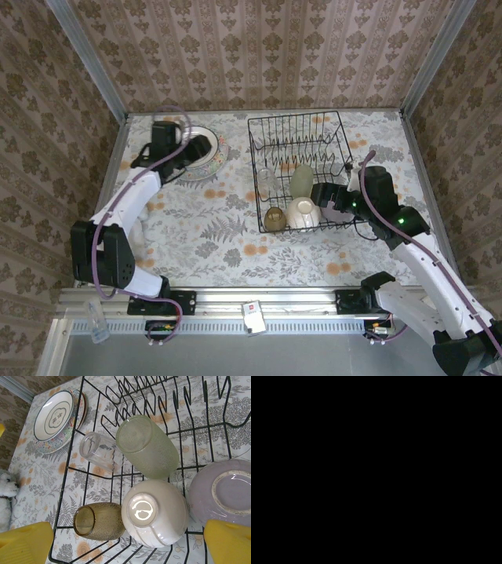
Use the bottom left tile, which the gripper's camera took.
Teleop check — nudging the hand 5 cm forward, would it still be short of the cream bowl at 154,513?
A: No
B: Yes
=> B
To get my fingers lined up with the cream bowl at 154,513, which way and how far do I move sideways?
A: left: 4 cm
B: right: 4 cm
=> B
